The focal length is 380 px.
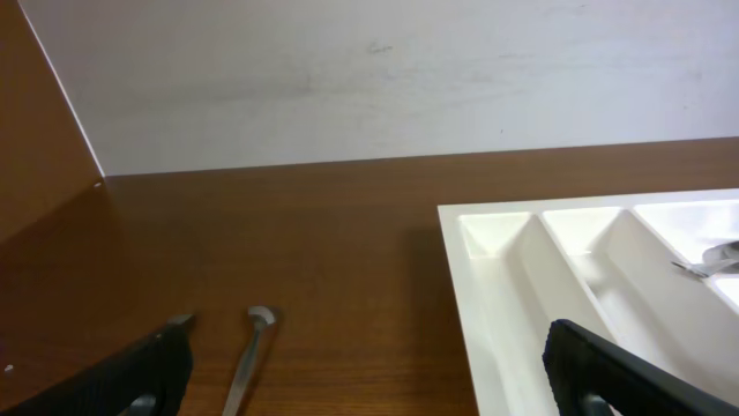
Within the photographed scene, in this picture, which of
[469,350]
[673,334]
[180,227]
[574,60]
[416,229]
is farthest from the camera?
[574,60]

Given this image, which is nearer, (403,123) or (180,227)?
(180,227)

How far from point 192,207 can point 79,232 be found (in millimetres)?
147

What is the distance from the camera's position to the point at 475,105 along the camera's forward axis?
22.42 inches

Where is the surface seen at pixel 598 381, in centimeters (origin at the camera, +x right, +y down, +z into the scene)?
(4.6, 3.5, 7.5)

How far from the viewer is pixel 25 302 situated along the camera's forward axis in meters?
0.385

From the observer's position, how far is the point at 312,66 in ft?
1.815

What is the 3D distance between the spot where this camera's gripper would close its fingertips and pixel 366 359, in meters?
0.212

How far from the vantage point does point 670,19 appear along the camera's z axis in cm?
49.8

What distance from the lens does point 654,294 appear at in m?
0.307

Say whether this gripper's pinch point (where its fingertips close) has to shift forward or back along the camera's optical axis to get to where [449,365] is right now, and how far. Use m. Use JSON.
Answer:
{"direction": "forward", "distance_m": 0.184}

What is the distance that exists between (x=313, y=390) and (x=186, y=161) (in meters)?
0.502

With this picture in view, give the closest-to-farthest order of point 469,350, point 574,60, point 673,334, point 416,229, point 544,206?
point 469,350
point 673,334
point 544,206
point 416,229
point 574,60

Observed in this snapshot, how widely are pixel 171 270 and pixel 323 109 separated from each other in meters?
0.318

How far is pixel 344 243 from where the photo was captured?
1.395 feet

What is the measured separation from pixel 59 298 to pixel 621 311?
0.537 m

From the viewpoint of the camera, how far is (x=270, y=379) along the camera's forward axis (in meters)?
0.282

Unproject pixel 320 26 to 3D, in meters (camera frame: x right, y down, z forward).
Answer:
(-0.072, -0.258, 0.526)

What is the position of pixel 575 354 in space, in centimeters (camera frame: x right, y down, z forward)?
(4.5, 3.2, 8.2)

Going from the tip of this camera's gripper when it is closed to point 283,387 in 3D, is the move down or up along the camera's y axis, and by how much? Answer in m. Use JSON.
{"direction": "down", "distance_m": 0.098}

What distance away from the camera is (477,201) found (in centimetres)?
47.6

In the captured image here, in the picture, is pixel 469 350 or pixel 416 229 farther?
pixel 416 229

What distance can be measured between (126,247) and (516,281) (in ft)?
1.476

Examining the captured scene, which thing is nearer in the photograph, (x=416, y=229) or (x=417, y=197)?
(x=416, y=229)

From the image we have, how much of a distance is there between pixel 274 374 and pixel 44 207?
503mm

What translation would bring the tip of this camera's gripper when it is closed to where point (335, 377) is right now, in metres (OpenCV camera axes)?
(-0.026, 0.092, 0.184)

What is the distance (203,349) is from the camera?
0.312 m
